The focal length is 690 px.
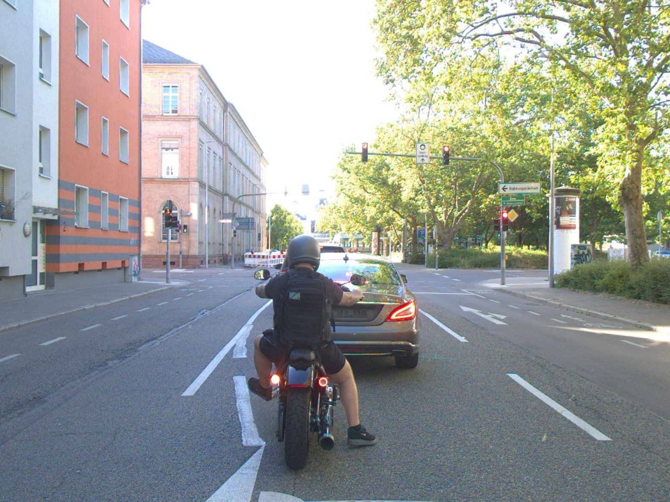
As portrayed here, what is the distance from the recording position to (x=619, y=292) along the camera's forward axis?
68.6 ft

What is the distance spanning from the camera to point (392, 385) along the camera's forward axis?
7.73m

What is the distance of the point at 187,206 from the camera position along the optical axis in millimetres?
48165

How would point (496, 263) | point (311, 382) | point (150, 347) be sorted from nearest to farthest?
1. point (311, 382)
2. point (150, 347)
3. point (496, 263)

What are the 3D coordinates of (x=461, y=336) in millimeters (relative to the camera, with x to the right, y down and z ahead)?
(2250, 1440, 12200)

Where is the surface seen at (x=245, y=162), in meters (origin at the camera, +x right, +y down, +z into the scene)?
(-9.88, -9.32, 76.03)

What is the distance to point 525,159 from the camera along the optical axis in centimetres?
5078

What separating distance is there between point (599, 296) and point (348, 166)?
56.2m

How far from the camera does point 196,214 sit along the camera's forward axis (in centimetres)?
4814

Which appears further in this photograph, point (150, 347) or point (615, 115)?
point (615, 115)

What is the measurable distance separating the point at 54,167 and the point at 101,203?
4.41m

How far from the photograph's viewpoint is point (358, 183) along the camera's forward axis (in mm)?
79644

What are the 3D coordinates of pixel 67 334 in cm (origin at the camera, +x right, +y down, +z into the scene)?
(-491, 146, 1263)

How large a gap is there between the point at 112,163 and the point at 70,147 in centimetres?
451

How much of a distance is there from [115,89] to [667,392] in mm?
24720

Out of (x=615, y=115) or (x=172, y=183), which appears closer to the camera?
(x=615, y=115)

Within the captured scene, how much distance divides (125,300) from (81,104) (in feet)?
23.6

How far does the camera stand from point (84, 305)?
18.1 m

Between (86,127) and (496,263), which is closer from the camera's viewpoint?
(86,127)

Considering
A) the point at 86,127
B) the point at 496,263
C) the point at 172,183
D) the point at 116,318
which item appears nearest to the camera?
the point at 116,318

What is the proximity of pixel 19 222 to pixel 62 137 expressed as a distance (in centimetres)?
414

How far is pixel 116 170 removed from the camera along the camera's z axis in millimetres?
27751

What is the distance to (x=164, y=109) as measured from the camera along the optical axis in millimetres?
48370
